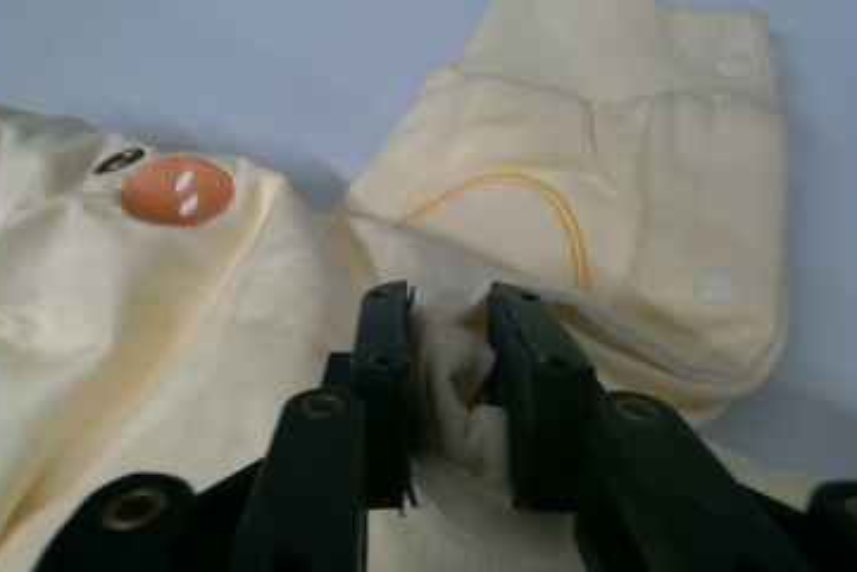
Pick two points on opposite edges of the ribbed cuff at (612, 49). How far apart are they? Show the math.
Actual size ≈ 8.8 cm
Endpoints: (470, 44), (773, 55)
Size in pixels = √((773 − 470)² + (55 − 44)²) = 303 px
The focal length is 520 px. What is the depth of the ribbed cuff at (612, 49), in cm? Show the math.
Depth = focal length × actual size / size in pixels = 520 × 8.8 / 303 = 15.1 cm
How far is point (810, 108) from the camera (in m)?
0.14
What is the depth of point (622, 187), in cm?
13.3
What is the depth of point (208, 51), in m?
0.23
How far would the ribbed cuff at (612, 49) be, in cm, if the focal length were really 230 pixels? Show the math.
Depth = focal length × actual size / size in pixels = 230 × 8.8 / 303 = 6.7 cm
